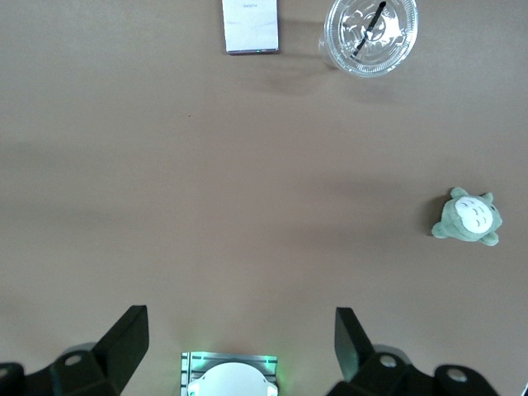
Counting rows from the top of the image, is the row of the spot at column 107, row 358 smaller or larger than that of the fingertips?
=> larger
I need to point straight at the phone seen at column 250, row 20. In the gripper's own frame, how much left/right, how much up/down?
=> left by 8 millimeters and up by 275 millimeters
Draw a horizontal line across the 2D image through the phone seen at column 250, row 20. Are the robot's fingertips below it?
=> yes
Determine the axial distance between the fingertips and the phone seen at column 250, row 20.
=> 313 millimeters
